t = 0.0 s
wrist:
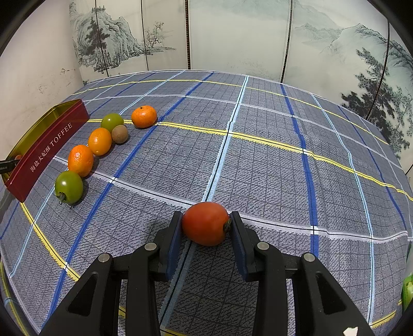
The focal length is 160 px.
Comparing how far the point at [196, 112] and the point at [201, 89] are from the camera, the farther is the point at [201, 89].
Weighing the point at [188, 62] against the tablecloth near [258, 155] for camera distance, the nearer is the tablecloth near [258, 155].
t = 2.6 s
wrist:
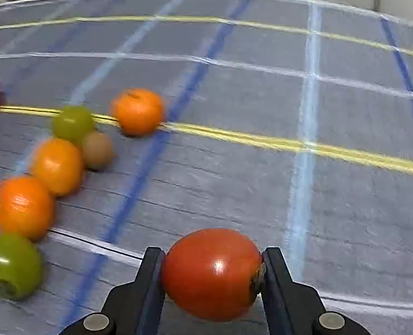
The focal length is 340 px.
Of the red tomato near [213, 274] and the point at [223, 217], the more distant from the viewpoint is the point at [223, 217].
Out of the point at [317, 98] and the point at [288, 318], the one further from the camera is the point at [317, 98].
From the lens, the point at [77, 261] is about 0.180 m away.
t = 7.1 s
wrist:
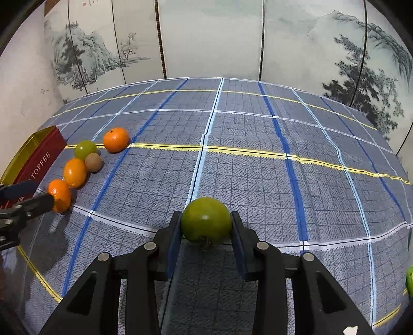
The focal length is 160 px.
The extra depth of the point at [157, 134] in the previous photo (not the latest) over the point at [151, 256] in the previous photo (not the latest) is 0.143 m.
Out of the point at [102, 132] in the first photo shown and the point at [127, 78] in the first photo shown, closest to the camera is the point at [102, 132] in the first photo shown.
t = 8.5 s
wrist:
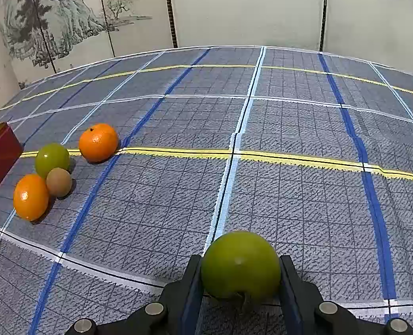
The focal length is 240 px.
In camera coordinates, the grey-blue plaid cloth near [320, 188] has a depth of 0.153 m.
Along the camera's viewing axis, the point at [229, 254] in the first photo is 0.109 m out.
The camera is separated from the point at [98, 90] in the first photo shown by 0.405 m.
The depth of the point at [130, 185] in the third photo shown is 0.159 m.
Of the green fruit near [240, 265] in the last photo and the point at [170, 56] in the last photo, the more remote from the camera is the point at [170, 56] in the last photo.
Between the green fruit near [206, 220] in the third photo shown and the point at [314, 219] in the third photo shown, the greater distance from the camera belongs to the point at [314, 219] in the third photo shown.
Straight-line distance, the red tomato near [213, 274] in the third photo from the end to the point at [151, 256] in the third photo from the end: 0.023 m.
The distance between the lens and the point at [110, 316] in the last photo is 0.109 m.
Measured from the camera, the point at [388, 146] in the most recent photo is 0.178 m away.
